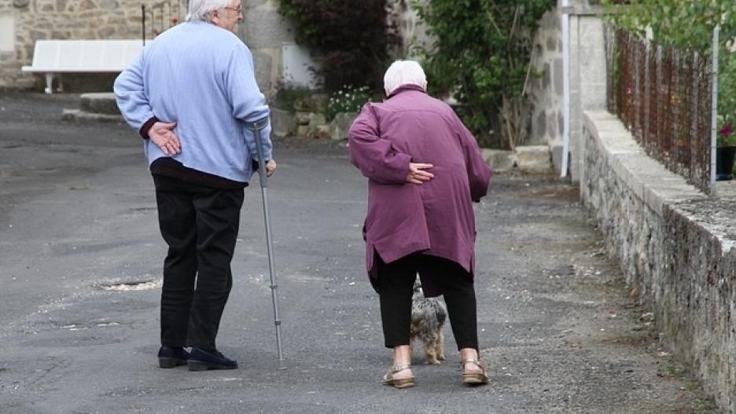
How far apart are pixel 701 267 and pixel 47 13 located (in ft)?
117

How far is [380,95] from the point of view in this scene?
31952 millimetres

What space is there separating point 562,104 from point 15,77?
21.8 metres

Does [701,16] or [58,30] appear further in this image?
[58,30]

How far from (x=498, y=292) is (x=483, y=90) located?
1222 centimetres

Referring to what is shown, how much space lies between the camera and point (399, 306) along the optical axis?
1025 cm

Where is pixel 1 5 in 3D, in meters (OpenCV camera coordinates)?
(-6.74, -3.72, 44.02)

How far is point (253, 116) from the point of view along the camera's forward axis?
1052 centimetres

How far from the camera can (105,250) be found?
54.3ft

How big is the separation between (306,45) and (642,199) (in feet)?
71.7

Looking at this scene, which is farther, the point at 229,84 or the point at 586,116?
the point at 586,116

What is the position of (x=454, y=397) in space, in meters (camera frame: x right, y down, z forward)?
(0.35, 0.77, 9.64)

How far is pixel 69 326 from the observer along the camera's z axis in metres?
12.4

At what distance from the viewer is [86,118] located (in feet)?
114

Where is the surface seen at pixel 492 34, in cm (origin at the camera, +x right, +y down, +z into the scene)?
(136, -189, 2614)

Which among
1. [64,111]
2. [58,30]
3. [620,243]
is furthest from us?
[58,30]

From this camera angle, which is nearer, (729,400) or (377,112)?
(729,400)

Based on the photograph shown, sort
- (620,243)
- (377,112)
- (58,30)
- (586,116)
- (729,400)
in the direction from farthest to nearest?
(58,30)
(586,116)
(620,243)
(377,112)
(729,400)

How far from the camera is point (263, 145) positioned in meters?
10.8

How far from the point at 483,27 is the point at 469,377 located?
16.7m

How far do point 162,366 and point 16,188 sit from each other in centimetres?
1210

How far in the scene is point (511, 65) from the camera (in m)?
26.3

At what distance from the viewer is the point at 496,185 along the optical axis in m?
23.4
